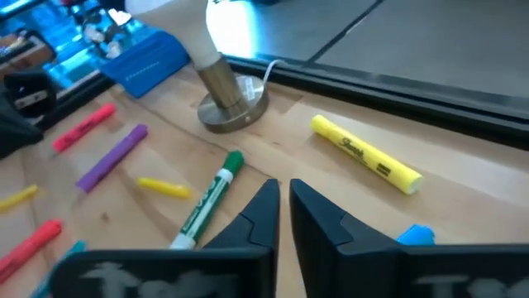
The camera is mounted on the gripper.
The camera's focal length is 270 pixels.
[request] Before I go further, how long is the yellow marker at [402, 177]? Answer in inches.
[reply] 4.7 inches
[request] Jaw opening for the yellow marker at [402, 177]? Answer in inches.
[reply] 0.7 inches
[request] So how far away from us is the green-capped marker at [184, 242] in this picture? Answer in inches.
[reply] 9.2 inches
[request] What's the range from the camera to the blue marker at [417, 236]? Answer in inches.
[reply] 7.0 inches
